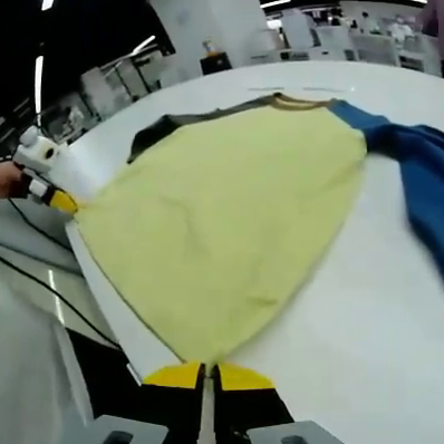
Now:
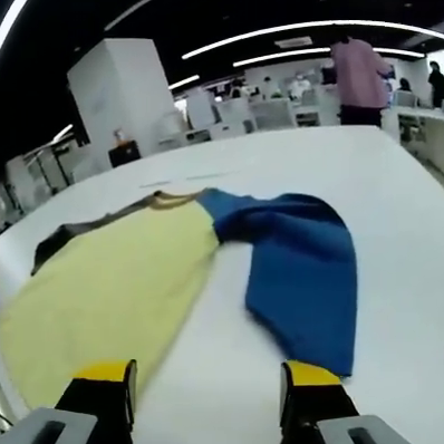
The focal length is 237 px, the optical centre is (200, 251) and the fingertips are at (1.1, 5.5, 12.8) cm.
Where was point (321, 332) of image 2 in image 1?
out of view
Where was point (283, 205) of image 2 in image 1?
[426, 134]
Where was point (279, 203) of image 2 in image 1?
[421, 131]
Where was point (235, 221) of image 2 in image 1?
[383, 134]
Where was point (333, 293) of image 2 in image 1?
out of view
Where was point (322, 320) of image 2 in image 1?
out of view
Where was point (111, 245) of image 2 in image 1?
[230, 137]
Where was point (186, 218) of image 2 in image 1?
[322, 121]
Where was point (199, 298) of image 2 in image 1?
[353, 204]
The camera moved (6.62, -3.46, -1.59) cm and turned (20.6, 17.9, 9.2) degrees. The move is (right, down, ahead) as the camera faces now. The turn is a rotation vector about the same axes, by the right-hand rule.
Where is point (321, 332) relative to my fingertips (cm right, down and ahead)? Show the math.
Match in image 1: out of view, so can't triangulate
Depth by eye ~ 13.4 cm
Right of the camera ~ 7.9 cm
Down from the camera ~ 5.3 cm
Offset = (right, down, depth) - fingertips = (7.9, 5.3, 13.4) - (1.1, 5.5, 12.8) = (6.8, -0.2, 0.6) cm
Between the fingers? no
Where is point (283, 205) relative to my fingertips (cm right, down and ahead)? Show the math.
Match in image 1: (426, 134)
Lens distortion: too large to triangulate
Depth by eye ~ 25.6 cm
Right of the camera ~ 9.6 cm
Down from the camera ~ -5.3 cm
Offset = (right, down, depth) - fingertips = (9.6, -5.3, 25.6) - (1.1, 5.5, 12.8) = (8.5, -10.8, 12.8) cm
Between the fingers? no
